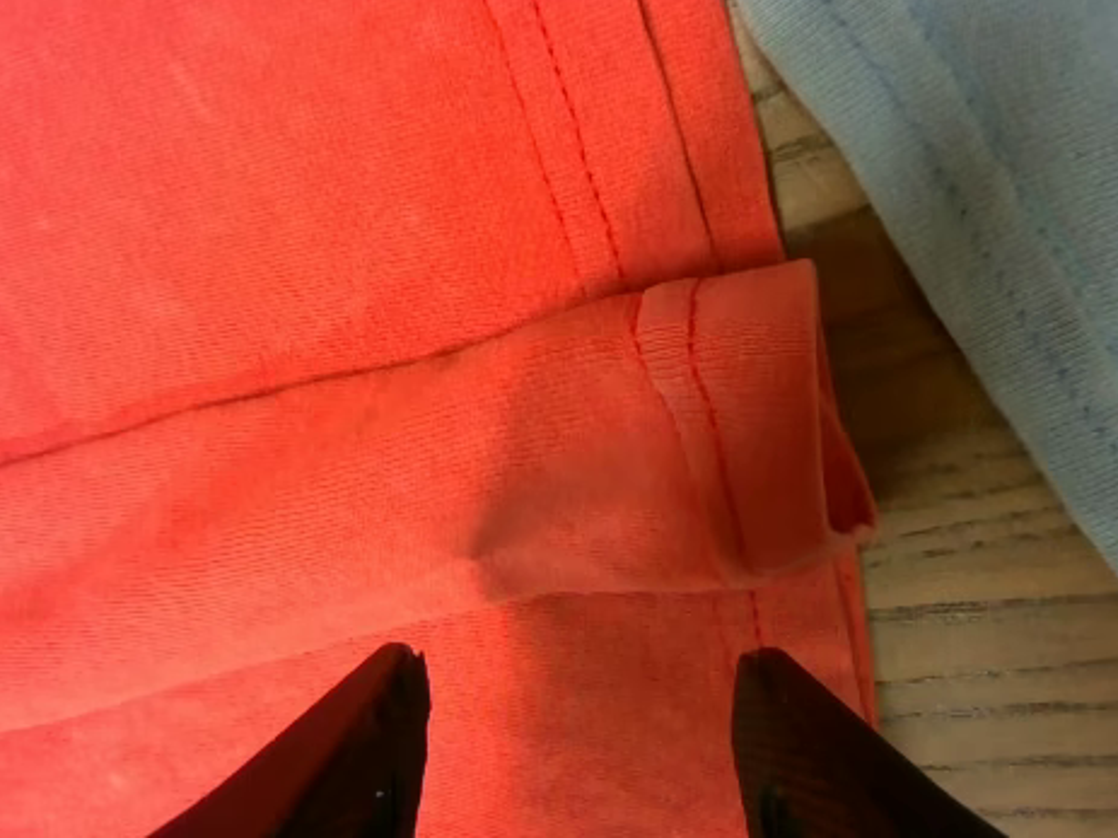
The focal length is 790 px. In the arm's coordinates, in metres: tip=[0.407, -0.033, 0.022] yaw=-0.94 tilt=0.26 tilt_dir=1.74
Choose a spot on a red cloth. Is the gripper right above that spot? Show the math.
Red cloth: pixel (271, 411)
Where the gripper would land: (609, 598)
Offset right in the image ~ -0.058 m
Offset up in the image ~ 0.021 m
Image right, in the arm's axes = (cos(yaw), sin(yaw)) = (cos(-0.94), sin(-0.94)) = (0.590, -0.808)
Image up, in the arm's axes = (-sin(yaw), cos(yaw)) = (0.808, 0.590)
Move = offset right * image right + offset up * image up = -0.058 * (0.590, -0.808) + 0.021 * (0.808, 0.590) = (-0.017, 0.059) m
Target = tip + move = (0.407, -0.033) + (-0.017, 0.059) = (0.390, 0.026) m
Distance to move = sqrt((-0.017)**2 + 0.059**2) = 0.061 m
Lined up (within 0.02 m)? 0.061 >= 0.02, so no
